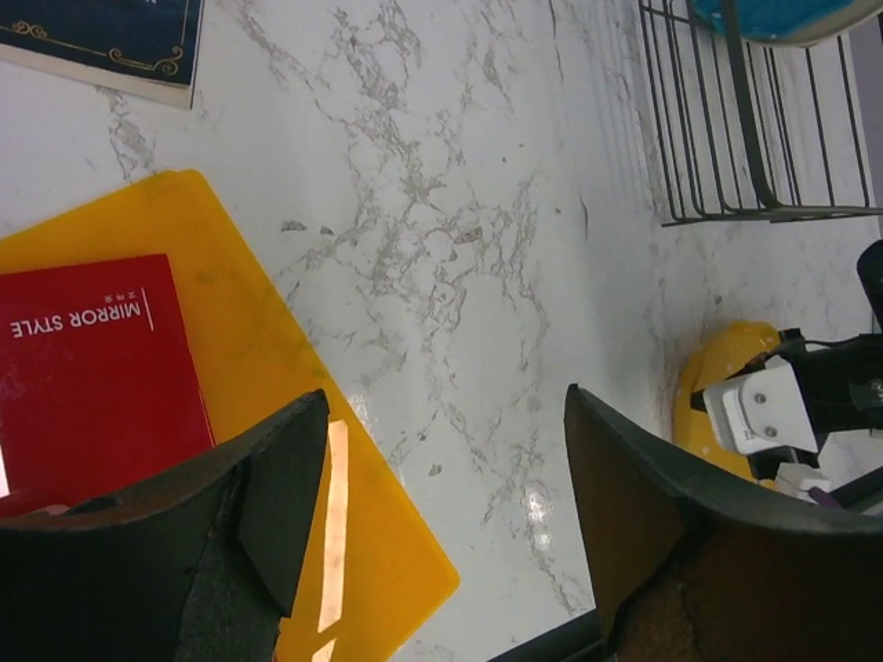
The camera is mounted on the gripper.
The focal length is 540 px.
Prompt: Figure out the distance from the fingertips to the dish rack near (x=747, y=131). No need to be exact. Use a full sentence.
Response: Measured from the fingertips, the dish rack near (x=747, y=131) is 36 cm away.

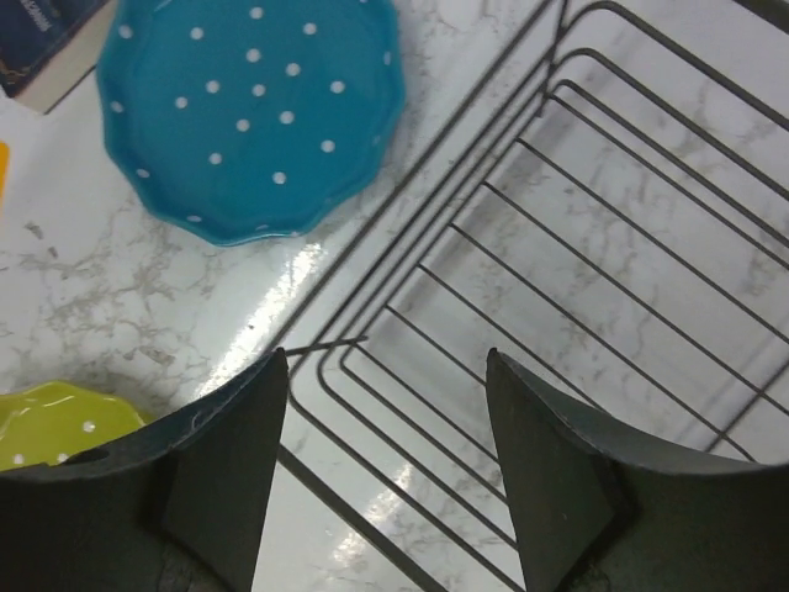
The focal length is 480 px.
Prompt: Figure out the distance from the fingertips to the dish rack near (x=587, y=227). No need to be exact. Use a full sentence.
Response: Measured from the fingertips, the dish rack near (x=587, y=227) is 19 cm away.

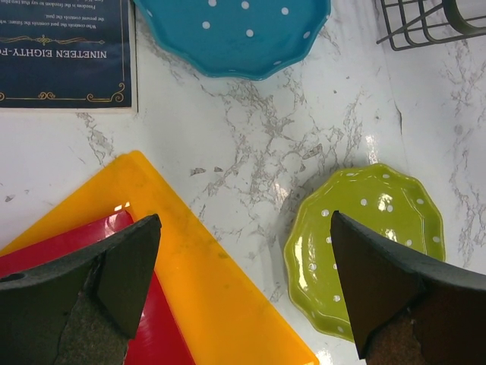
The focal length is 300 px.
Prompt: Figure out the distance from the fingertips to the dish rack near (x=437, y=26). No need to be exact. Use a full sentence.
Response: Measured from the fingertips, the dish rack near (x=437, y=26) is 37 cm away.

